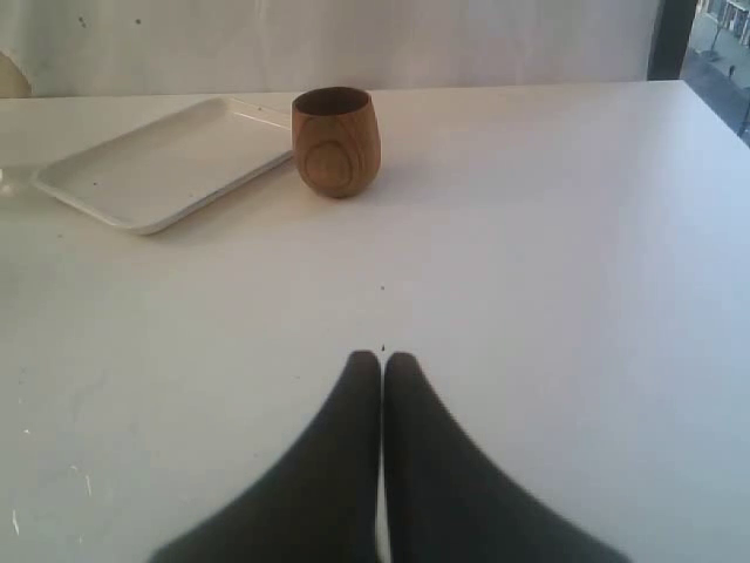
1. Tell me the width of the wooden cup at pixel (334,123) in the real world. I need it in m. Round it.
0.07 m
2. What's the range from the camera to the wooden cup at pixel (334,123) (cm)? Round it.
43 cm
